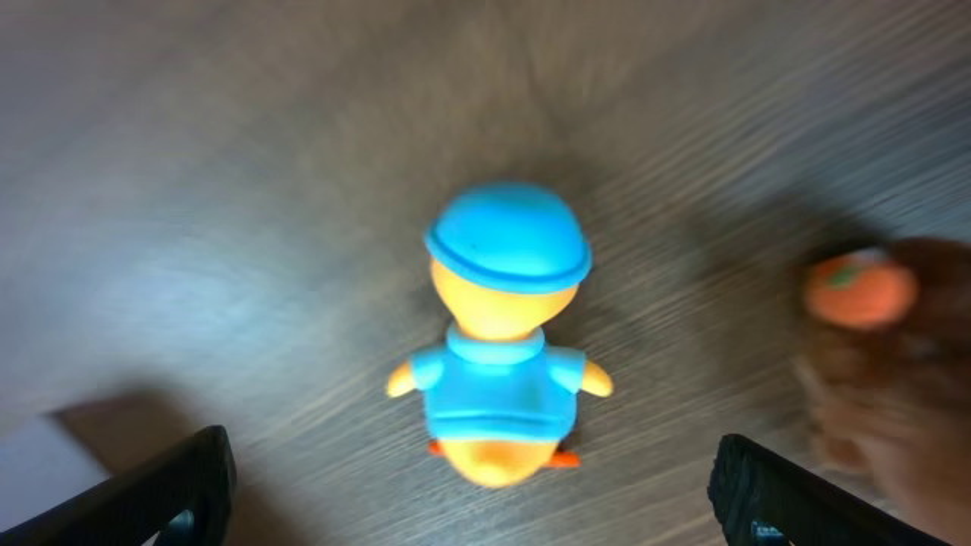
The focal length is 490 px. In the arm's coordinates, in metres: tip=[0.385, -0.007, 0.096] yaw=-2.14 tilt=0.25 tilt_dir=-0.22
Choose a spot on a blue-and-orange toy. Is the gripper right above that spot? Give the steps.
Blue-and-orange toy: pixel (501, 381)
Spot straight below the gripper: (500, 337)
Error right in the picture ≈ 0.001 m
Error up in the picture ≈ -0.014 m
Picture right, in the arm's axes = (cos(yaw), sin(yaw)) = (cos(-2.14), sin(-2.14)) = (-0.539, -0.842)
Picture up, in the arm's axes = (-sin(yaw), cos(yaw)) = (0.842, -0.539)
Move = error right × picture right + error up × picture up = 0.001 × (-0.539, -0.842) + (-0.014) × (0.842, -0.539) = (-0.012, 0.007) m
Goal = tip + move = (0.385, -0.007) + (-0.012, 0.007) = (0.373, 0.000) m
Distance to move = √((-0.012)² + 0.007²) = 0.014 m
Lined up (within 0.02 m)? 0.014 < 0.02, so yes
